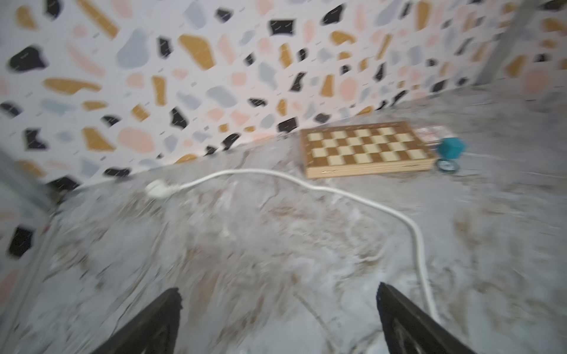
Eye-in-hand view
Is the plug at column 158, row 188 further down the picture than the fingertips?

No.

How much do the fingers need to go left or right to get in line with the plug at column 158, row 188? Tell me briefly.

22.7 cm to the left or so.

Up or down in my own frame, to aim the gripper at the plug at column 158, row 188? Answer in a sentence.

Move down.

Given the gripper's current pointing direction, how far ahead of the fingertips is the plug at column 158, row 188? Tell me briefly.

Approximately 26.6 cm.

